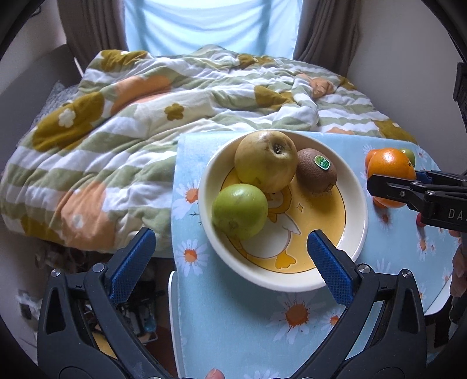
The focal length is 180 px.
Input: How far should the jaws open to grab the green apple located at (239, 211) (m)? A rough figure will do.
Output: 0.05 m
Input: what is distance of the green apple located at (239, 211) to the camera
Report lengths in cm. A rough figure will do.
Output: 15 cm
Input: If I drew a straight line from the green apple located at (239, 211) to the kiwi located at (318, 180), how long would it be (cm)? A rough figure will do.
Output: 11 cm
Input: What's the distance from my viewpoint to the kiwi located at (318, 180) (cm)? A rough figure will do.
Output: 19 cm
